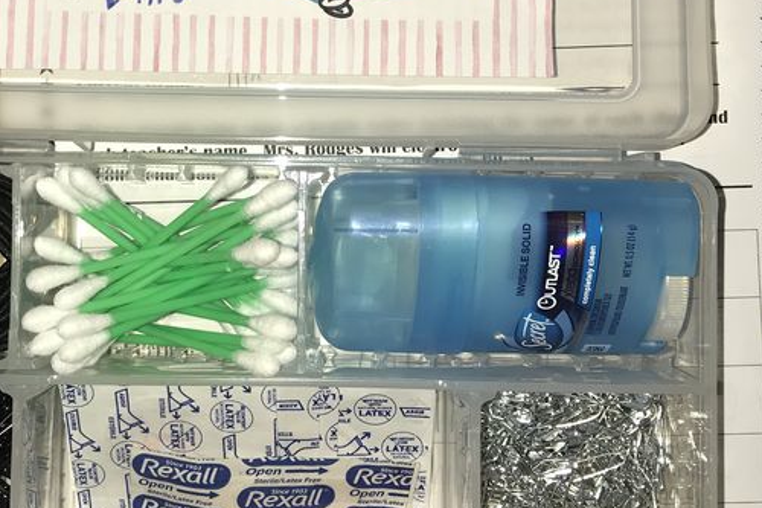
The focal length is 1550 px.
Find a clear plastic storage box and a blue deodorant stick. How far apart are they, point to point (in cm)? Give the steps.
Clear plastic storage box: pixel (278, 127), depth ~ 40.7 cm
Blue deodorant stick: pixel (502, 263), depth ~ 38.5 cm
Gap across the image ~ 6.6 cm
Depth gap = 40.7 - 38.5 = 2.2 cm
Total distance = sqrt(gap across the image**2 + depth gap**2) = sqrt(6.6**2 + 2.2**2) = 7.0 cm
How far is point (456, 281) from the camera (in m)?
0.39
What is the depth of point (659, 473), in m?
0.42
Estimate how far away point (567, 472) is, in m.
0.42
